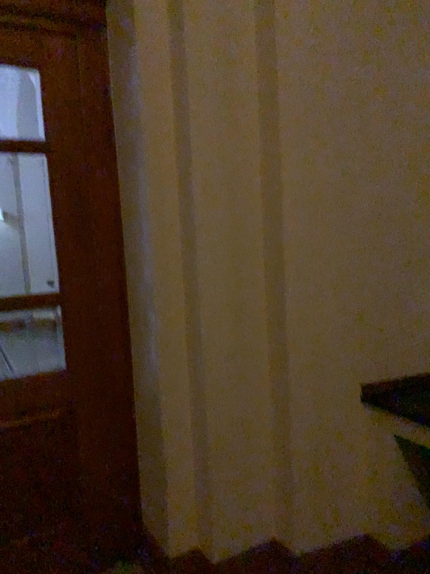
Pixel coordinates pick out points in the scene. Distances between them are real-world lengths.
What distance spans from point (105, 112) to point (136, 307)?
955 mm

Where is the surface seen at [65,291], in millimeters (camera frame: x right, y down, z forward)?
(-719, 52, 2289)

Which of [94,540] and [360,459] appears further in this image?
[94,540]

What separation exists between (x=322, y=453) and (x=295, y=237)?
992 mm

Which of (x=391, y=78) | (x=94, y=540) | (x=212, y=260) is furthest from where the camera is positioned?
(x=94, y=540)

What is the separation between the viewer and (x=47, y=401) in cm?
227

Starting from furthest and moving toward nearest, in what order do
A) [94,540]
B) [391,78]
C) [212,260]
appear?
[94,540] → [391,78] → [212,260]

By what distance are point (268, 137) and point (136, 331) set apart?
108cm

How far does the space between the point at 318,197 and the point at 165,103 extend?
770 mm

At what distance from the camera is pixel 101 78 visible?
2268mm

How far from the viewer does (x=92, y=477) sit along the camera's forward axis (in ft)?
7.86

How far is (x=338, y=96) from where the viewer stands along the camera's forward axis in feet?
6.85

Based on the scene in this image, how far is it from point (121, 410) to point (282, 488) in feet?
2.86

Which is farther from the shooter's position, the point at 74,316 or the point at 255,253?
the point at 74,316

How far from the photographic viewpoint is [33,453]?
7.38 feet

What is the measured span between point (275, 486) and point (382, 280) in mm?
1078

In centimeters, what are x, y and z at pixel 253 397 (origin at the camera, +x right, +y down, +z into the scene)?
(18, 53, 218)

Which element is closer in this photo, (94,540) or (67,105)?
(67,105)

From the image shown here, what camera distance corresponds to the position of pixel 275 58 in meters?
2.01

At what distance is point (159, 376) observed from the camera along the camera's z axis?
86.0 inches

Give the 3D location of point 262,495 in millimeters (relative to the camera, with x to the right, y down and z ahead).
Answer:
(222, 994, 2199)

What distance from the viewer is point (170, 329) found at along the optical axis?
7.03ft

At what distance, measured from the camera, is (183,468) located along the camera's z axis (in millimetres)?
2180
